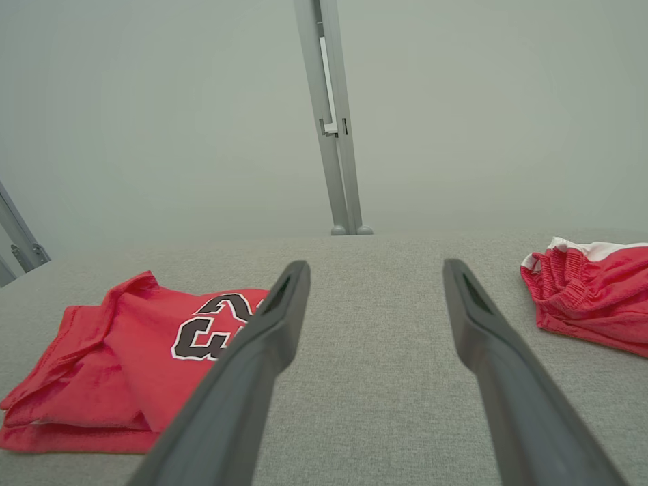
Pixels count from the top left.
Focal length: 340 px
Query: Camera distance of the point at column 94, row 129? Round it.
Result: Its depth is about 90 centimeters.
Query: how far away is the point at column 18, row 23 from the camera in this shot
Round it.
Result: The depth is 81 centimeters.
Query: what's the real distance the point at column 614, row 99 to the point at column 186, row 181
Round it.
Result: Best guess: 98 centimeters.
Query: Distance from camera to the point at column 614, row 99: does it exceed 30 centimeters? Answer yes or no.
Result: yes
